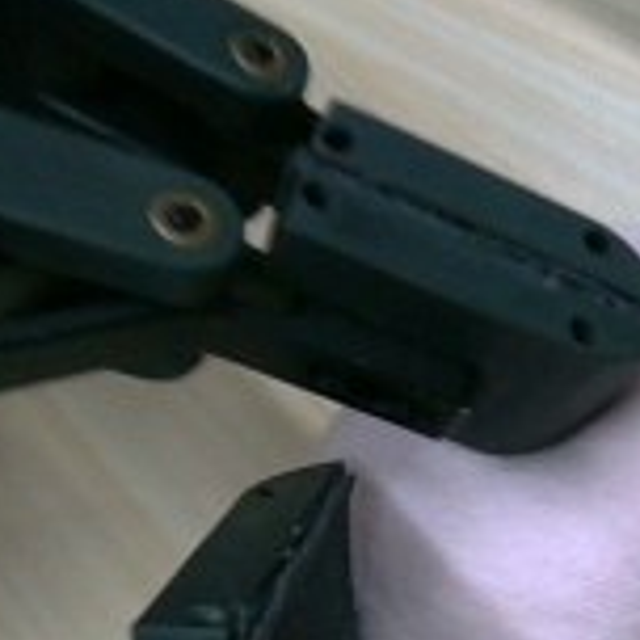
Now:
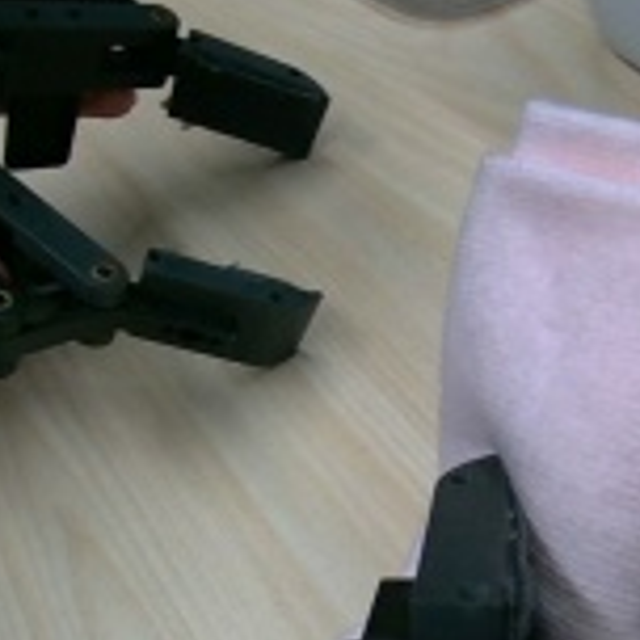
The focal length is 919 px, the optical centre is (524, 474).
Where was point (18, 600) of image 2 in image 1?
out of view
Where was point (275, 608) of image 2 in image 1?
hidden
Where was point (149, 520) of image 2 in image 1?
out of view
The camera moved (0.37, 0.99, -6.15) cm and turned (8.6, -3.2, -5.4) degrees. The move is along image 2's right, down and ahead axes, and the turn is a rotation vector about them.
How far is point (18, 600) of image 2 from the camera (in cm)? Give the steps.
Same point in image 1: out of view, so can't triangulate
Estimated depth ≈ 21.0 cm
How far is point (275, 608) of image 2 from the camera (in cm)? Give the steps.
Same point in image 1: hidden, so can't triangulate
Estimated depth ≈ 19.3 cm
